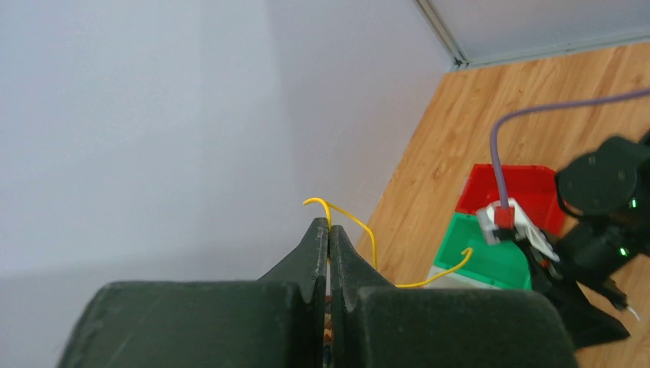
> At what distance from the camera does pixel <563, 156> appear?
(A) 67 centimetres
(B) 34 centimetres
(A)
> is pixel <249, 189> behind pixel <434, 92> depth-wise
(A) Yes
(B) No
(B)
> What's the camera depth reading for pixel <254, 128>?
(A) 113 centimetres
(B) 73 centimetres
(B)
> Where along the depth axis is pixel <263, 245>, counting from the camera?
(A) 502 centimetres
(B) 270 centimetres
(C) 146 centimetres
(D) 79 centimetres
(D)
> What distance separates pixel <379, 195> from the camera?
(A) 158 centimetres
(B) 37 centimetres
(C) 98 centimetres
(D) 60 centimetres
(C)
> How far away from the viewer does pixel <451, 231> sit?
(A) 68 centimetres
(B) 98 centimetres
(A)
